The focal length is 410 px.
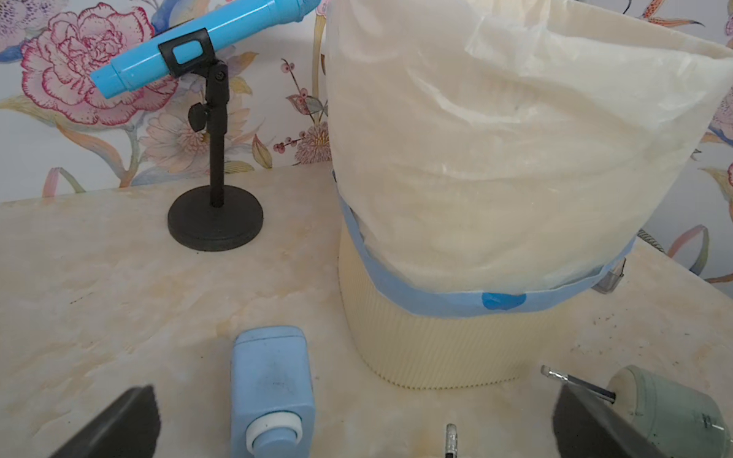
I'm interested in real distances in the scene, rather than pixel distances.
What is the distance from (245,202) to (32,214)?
0.774 ft

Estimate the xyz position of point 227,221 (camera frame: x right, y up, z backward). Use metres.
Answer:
(-0.166, 0.011, -0.494)

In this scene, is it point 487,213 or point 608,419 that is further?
point 487,213

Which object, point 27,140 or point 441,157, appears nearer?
point 441,157

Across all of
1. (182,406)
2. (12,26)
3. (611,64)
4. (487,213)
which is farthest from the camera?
(12,26)

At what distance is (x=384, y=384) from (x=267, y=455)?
0.141 m

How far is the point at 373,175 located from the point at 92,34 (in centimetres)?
36.5

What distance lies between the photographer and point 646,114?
21.8cm

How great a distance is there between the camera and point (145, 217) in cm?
49.6

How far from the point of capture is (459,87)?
214 millimetres

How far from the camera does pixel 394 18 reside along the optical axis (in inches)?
8.84

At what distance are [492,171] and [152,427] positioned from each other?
20.3 cm

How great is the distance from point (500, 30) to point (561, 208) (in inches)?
4.72

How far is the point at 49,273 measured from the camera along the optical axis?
0.411m

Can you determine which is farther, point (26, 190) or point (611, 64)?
point (26, 190)

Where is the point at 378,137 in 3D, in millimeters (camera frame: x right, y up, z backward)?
(8, 58, -267)

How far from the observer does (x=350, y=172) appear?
311 mm

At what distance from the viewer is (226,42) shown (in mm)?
385

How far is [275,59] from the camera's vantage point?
1.760ft

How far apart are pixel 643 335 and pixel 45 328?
24.23 inches

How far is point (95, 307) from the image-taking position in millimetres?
394

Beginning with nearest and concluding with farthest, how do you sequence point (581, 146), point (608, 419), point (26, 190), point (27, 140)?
point (608, 419)
point (581, 146)
point (27, 140)
point (26, 190)

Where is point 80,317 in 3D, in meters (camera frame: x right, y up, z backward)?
(-0.261, -0.073, -0.382)
